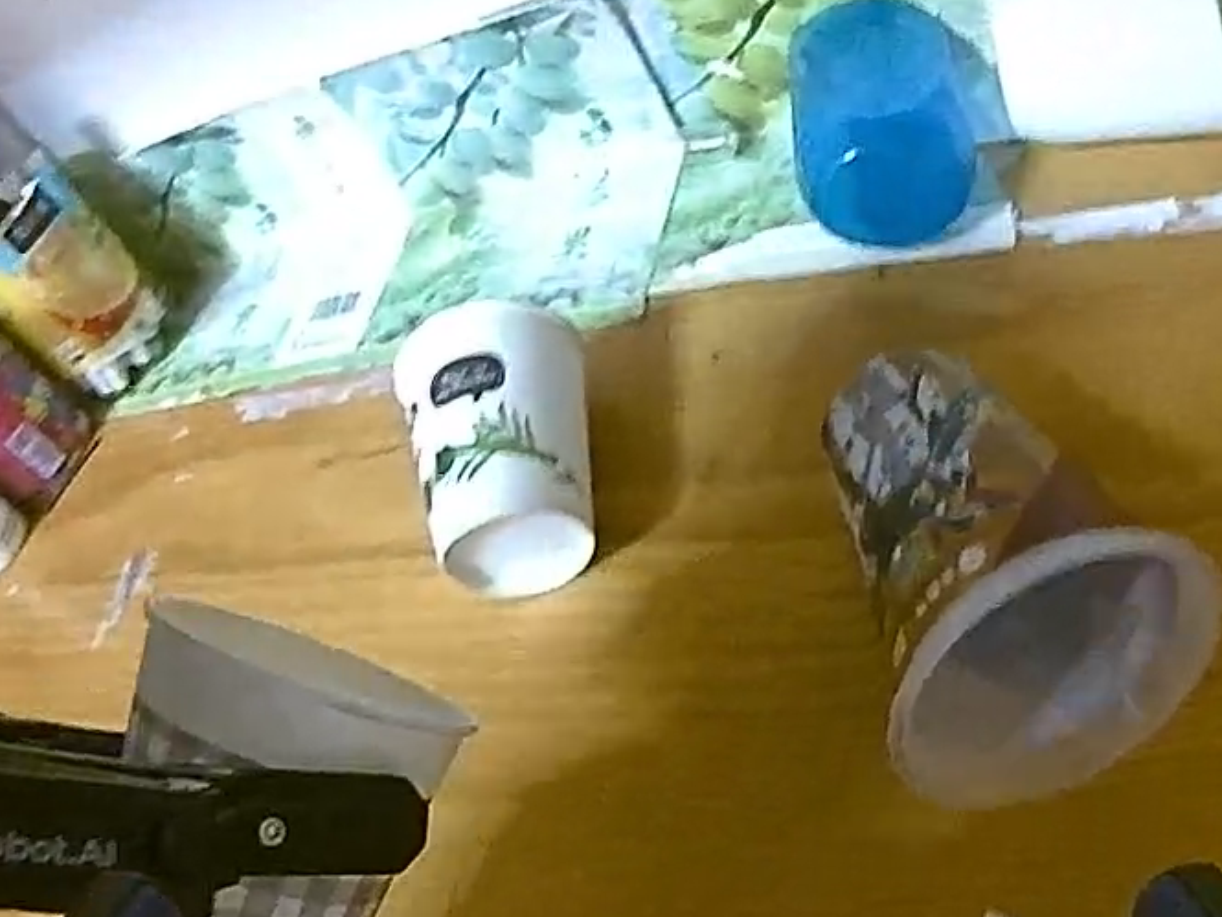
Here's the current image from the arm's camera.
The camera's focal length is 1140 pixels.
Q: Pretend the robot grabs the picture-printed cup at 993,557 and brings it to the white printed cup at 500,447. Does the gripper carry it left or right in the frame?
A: left
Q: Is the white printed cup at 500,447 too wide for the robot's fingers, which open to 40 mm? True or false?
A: true
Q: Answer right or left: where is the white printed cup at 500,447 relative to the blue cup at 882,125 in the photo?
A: left
